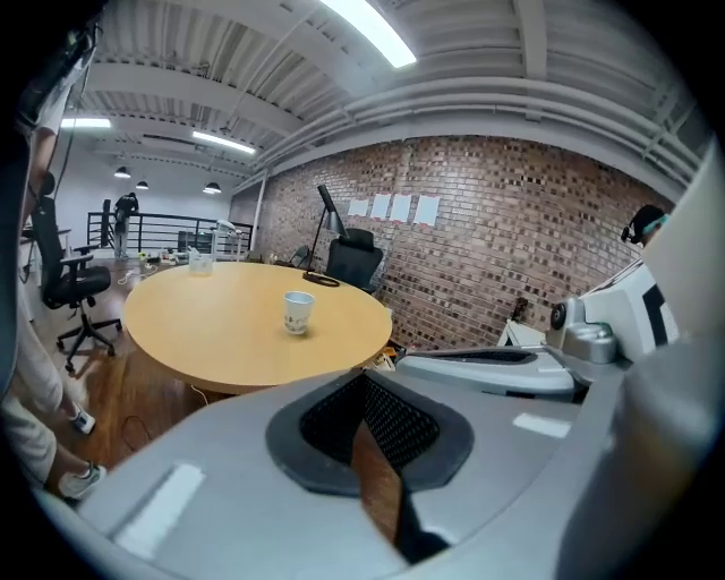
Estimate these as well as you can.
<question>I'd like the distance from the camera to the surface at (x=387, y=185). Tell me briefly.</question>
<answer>Maybe 1.83 m.</answer>
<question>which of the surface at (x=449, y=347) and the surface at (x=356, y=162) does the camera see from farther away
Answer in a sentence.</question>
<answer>The surface at (x=356, y=162) is further away.</answer>
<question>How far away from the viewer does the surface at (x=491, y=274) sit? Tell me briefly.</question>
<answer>Depth: 1.26 m.</answer>
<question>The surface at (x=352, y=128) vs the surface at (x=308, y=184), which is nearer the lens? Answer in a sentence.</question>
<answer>That would be the surface at (x=352, y=128).</answer>
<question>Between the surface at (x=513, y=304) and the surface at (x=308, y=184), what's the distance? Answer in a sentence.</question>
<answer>They're about 3.48 m apart.</answer>
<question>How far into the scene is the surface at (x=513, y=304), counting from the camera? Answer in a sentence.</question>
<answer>That's 1.15 m.</answer>
